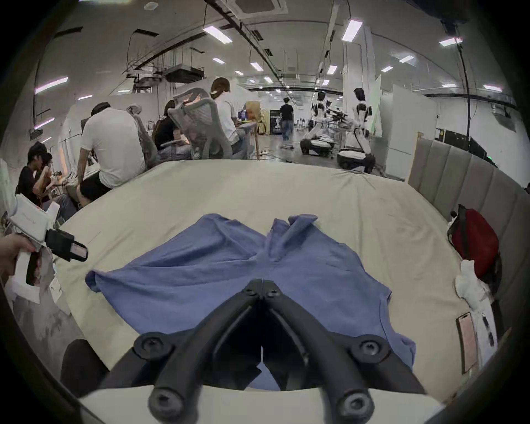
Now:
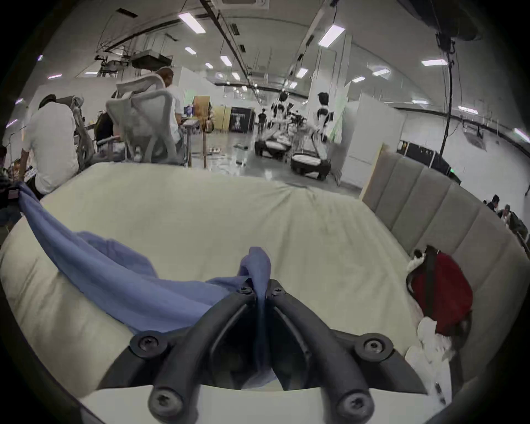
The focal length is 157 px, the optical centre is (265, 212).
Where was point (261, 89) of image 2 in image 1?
[294, 89]
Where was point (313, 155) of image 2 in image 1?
[358, 150]
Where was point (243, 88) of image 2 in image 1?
[277, 90]
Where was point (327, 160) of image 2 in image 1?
[371, 154]
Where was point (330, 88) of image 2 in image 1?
[362, 81]
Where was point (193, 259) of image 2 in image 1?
[302, 213]
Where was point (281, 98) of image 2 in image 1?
[320, 98]
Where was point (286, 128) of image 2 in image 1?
[327, 126]
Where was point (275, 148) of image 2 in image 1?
[321, 146]
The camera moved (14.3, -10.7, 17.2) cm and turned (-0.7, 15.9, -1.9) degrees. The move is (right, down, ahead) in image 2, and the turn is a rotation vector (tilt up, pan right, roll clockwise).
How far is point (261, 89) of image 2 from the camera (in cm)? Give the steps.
In image 1: (294, 89)
Lens distortion: too large to triangulate
Estimated depth ≈ 569.9 cm
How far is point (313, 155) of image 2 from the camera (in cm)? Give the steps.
In image 1: (358, 150)
Lens distortion: too large to triangulate
Estimated depth ≈ 261.2 cm
